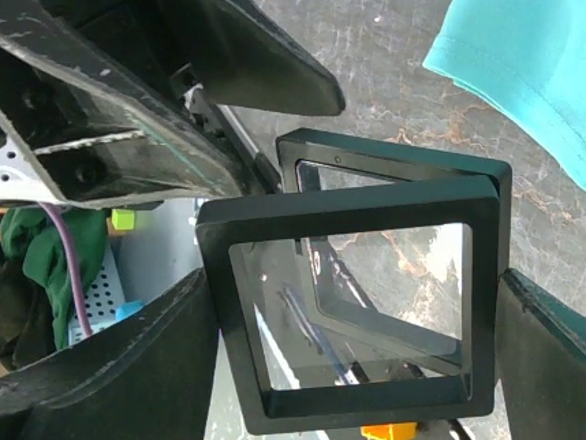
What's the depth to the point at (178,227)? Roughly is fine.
72 centimetres from the camera.
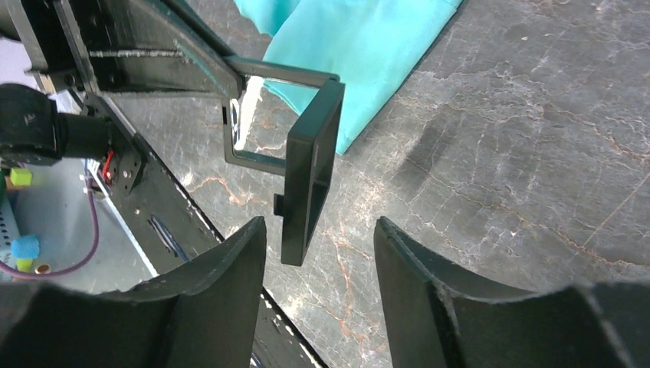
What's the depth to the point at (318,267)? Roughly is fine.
30 centimetres from the camera.
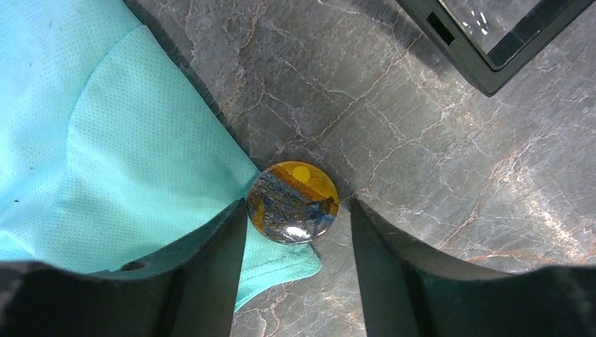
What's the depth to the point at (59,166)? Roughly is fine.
14 centimetres from the camera.
